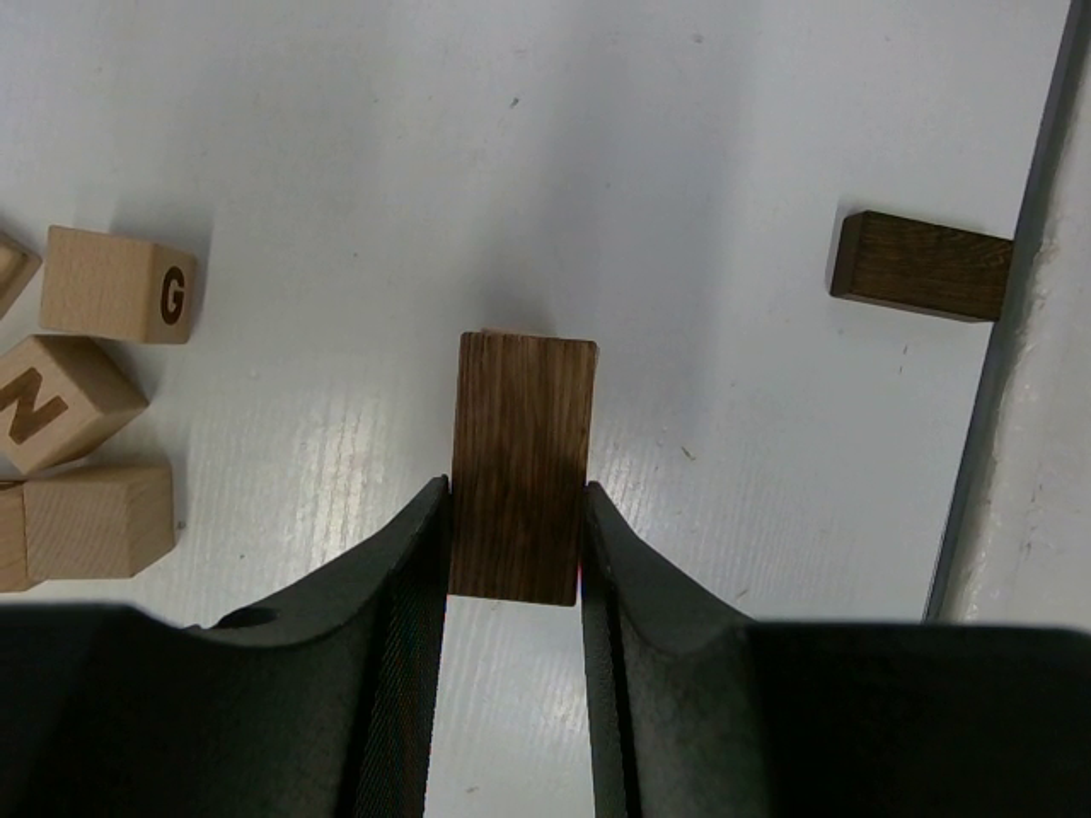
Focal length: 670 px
- Does the dark wood block at (524, 384) measure under 0.016 meters across? (yes/no)
- no
- Where is the dark wood block at (524, 384) vertically in the frame compared to the plain cube at (99, 520), up or down?
- up
- is the light wooden cube at (120, 288) down or up from the plain cube at (99, 520) in the frame
- up
- Horizontal position check: is the dark wood block at (524, 384) right or left of the plain cube at (99, 520) in the image?
- right
- Compared with the dark wood block at (524, 384), is the light wooden cube at (120, 288) further right or left in the photo?
- left
